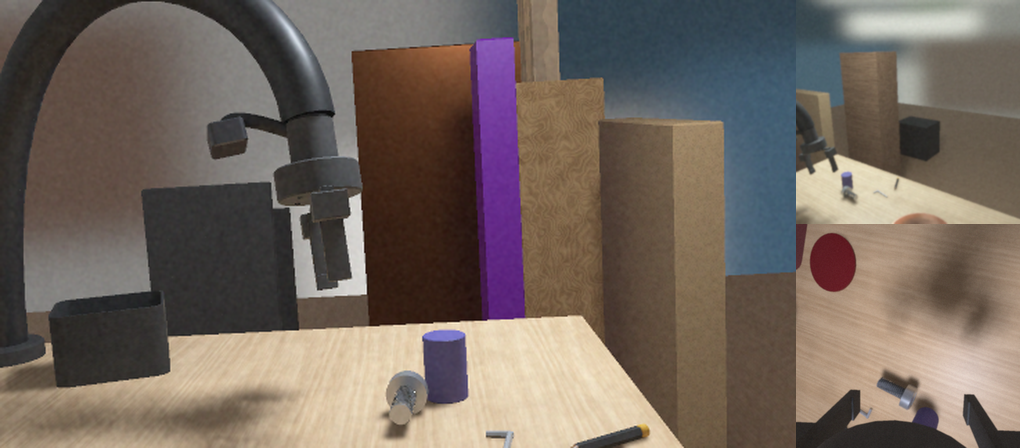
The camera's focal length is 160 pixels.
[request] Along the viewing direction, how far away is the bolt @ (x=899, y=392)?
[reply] 26 cm.
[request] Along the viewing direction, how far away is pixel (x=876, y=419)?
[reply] 32 cm.
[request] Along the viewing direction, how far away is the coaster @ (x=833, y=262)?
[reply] 30 cm.
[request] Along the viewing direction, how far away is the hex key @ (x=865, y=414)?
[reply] 32 cm.
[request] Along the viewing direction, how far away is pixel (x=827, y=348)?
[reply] 34 cm.
